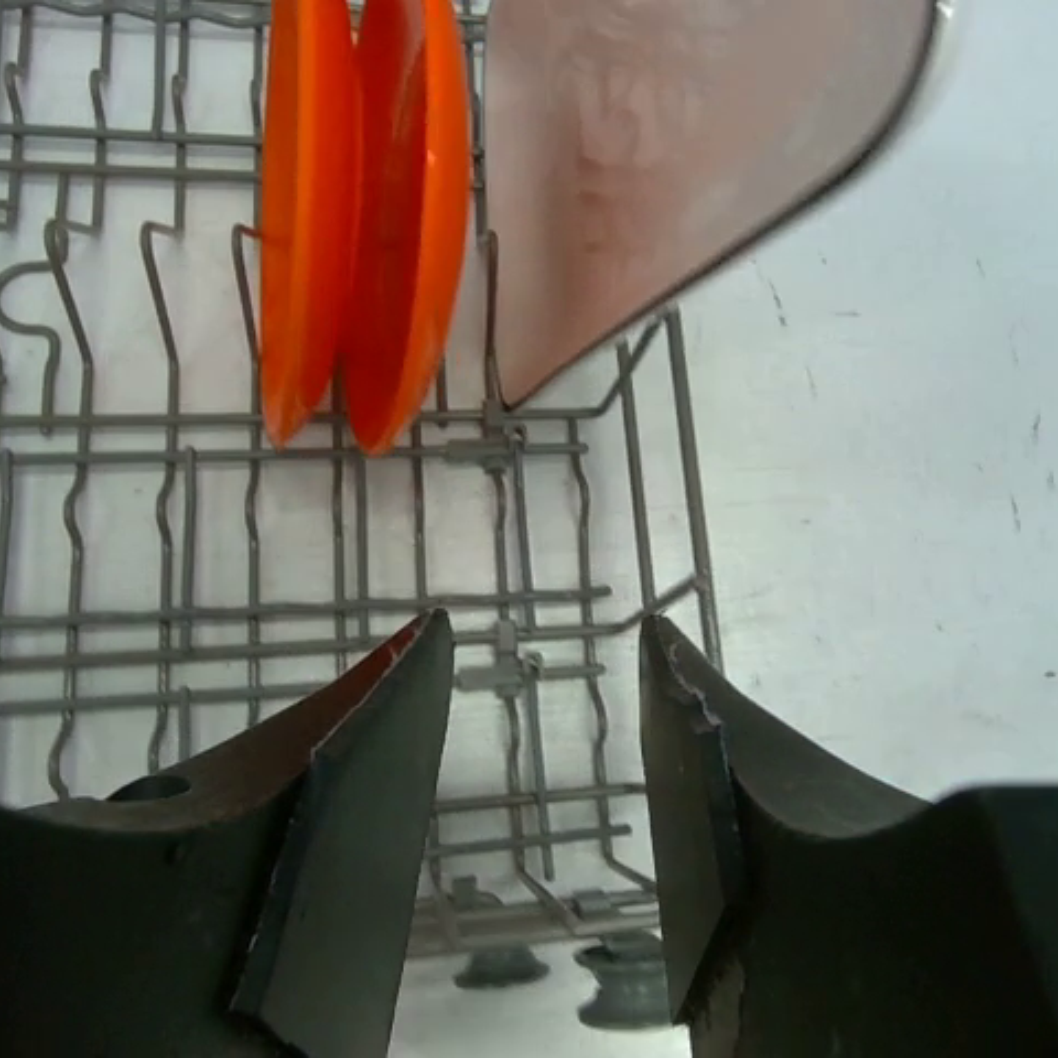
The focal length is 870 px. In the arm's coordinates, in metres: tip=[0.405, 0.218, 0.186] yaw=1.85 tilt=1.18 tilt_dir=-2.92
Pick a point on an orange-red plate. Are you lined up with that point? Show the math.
Orange-red plate: pixel (411, 42)
Where the gripper would land if lowered vertically: (495, 717)
Gap right in the picture ≈ -0.033 m
Gap up in the picture ≈ 0.144 m
Picture right, in the arm's axes = (cos(yaw), sin(yaw)) = (cos(1.85), sin(1.85)) = (-0.276, 0.961)
Picture up, in the arm's axes = (-sin(yaw), cos(yaw)) = (-0.961, -0.276)
Move = gap right × picture right + gap up × picture up = -0.033 × (-0.276, 0.961) + 0.144 × (-0.961, -0.276) = (-0.129, -0.071) m
Goal = tip + move = (0.405, 0.218) + (-0.129, -0.071) = (0.276, 0.147) m
Distance to move = √((-0.129)² + (-0.071)²) = 0.147 m
Lined up (within 0.02 m)? 0.147 ≥ 0.02, so no
